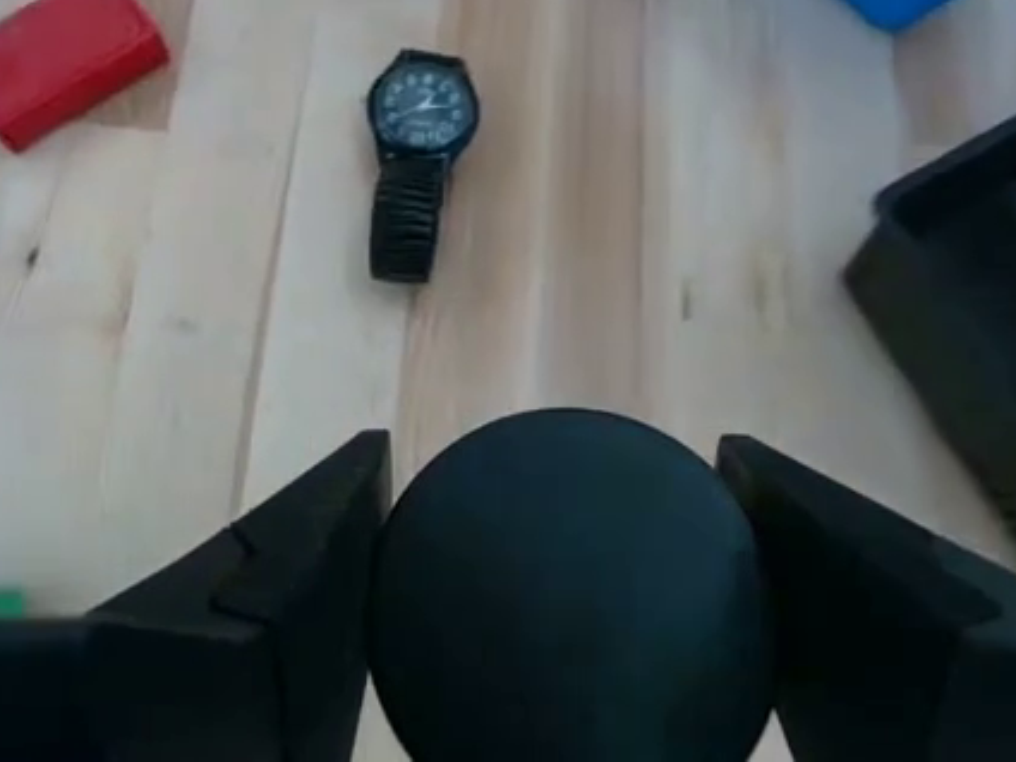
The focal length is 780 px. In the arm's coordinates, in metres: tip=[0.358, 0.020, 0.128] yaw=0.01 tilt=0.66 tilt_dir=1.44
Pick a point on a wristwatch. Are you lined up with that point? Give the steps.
Wristwatch: pixel (415, 159)
Going straight down, the gripper lands at: (558, 467)
Gap right in the image: about -0.020 m
Gap up in the image: about 0.112 m
Image right, in the arm's axes = (cos(yaw), sin(yaw)) = (cos(0.01), sin(0.01)) = (1.000, 0.010)
Image up, in the arm's axes = (-sin(yaw), cos(yaw)) = (-0.010, 1.000)
Move = gap right * image right + gap up * image up = -0.020 * (1.000, 0.010) + 0.112 * (-0.010, 1.000) = (-0.021, 0.112) m
Goal = tip + move = (0.358, 0.020) + (-0.021, 0.112) = (0.337, 0.132) m
Length of the move = sqrt((-0.021)^2 + 0.112^2) = 0.114 m
Lined up (within 0.02 m)? 0.114 >= 0.02, so no
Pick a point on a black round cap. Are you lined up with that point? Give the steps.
Black round cap: pixel (569, 583)
Going straight down, the gripper lands at: (558, 467)
Gap right in the image: about -0.005 m
Gap up in the image: about -0.015 m
Image right, in the arm's axes = (cos(yaw), sin(yaw)) = (cos(0.01), sin(0.01)) = (1.000, 0.010)
Image up, in the arm's axes = (-sin(yaw), cos(yaw)) = (-0.010, 1.000)
Move = gap right * image right + gap up * image up = -0.005 * (1.000, 0.010) + (-0.015) * (-0.010, 1.000) = (-0.005, -0.015) m
Goal = tip + move = (0.358, 0.020) + (-0.005, -0.015) = (0.353, 0.005) m
Length of the move = sqrt((-0.005)^2 + (-0.015)^2) = 0.016 m
Lined up (within 0.02 m)? 0.016 < 0.02, so yes
